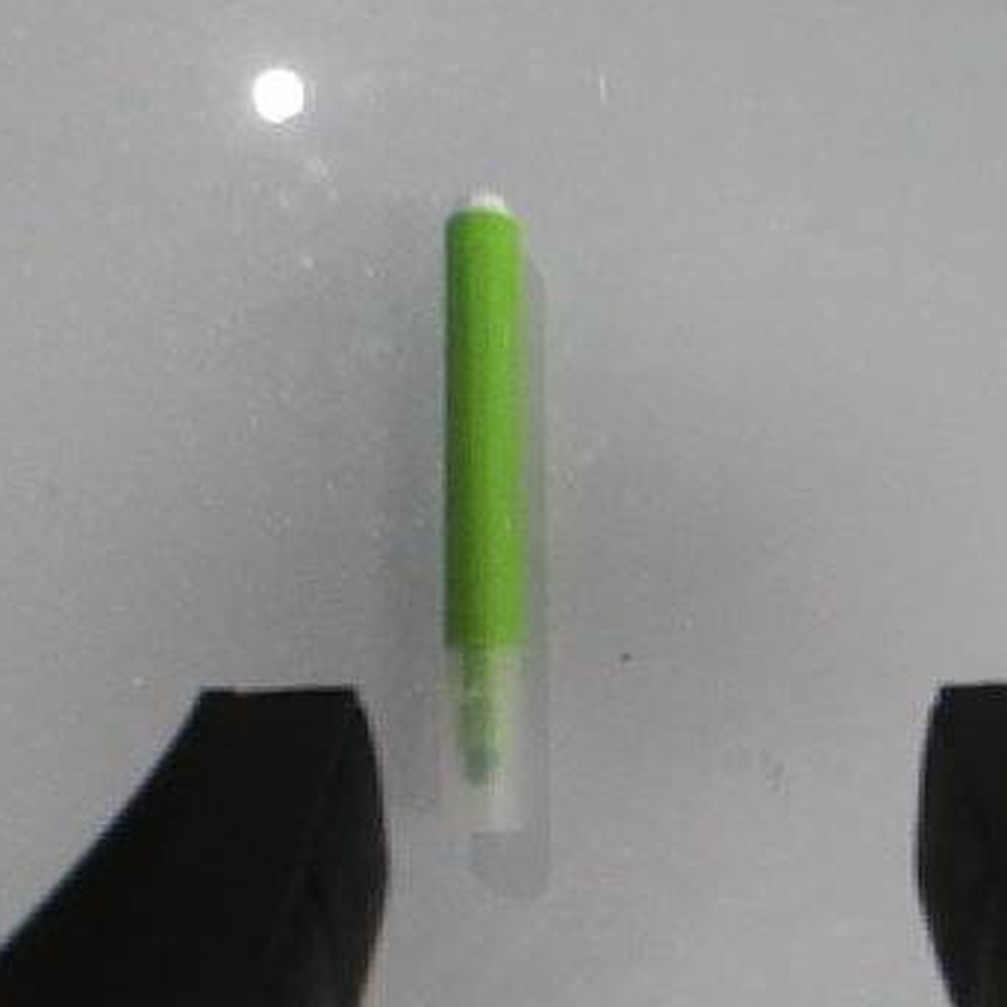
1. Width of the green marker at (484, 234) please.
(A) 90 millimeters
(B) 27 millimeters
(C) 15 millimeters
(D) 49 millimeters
C
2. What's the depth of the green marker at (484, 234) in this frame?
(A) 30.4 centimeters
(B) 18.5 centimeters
A
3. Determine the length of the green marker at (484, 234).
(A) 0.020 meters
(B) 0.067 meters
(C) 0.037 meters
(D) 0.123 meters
D
